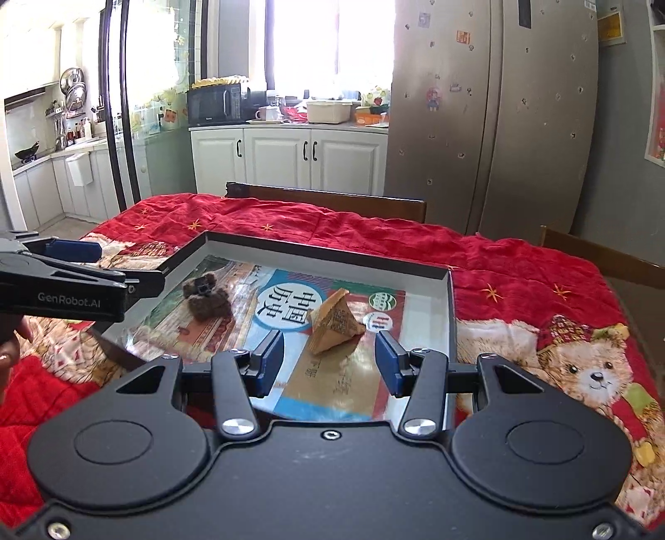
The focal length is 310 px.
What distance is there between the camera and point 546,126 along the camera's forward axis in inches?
37.80

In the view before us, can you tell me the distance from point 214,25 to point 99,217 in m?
2.01

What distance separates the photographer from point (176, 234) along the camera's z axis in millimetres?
479

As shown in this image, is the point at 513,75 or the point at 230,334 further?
the point at 513,75

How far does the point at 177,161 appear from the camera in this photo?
6.632ft

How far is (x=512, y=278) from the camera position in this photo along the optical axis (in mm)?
381

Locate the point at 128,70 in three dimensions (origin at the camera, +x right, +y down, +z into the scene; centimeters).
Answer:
(-121.7, -115.0, 129.0)

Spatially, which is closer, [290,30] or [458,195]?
[458,195]

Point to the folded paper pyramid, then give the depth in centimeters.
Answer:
(336, 326), 27.0 centimeters

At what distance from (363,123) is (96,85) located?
3.26 m

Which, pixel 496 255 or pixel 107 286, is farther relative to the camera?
pixel 496 255

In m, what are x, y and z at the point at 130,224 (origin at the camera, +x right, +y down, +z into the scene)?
(-0.397, -0.073, 0.520)

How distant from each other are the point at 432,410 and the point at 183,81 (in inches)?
98.75

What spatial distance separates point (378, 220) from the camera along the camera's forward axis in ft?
1.72

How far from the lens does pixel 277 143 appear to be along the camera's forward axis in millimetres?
1745

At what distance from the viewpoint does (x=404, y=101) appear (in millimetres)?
1117

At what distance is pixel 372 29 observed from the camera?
1622mm

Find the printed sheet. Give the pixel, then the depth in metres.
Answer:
[287,300], 0.334 metres

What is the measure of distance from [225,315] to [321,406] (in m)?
0.15
